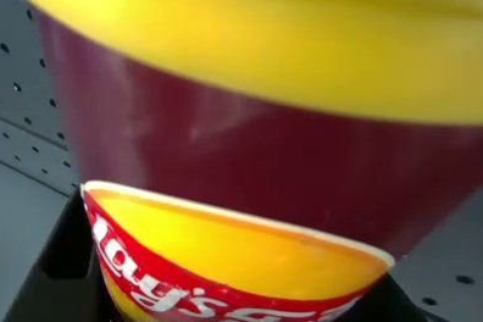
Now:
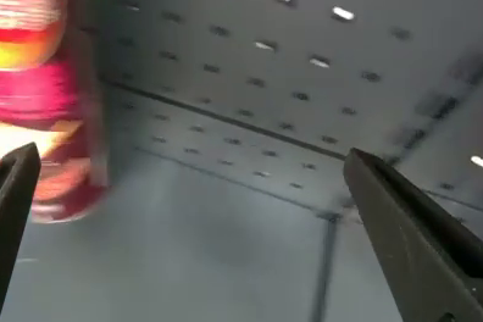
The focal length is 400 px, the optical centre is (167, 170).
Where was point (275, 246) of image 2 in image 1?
out of view
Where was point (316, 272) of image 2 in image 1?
out of view
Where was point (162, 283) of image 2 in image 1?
out of view
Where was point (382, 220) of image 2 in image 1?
on the gripper
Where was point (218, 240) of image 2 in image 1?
out of view
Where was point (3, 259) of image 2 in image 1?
on the gripper
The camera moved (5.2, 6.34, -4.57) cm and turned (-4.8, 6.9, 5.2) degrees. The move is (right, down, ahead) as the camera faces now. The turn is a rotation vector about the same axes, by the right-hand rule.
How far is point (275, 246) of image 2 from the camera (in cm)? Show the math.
In image 1: out of view, so can't triangulate
Depth ≈ 28.6 cm
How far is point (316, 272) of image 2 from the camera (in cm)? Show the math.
In image 1: out of view, so can't triangulate
Depth ≈ 27.8 cm
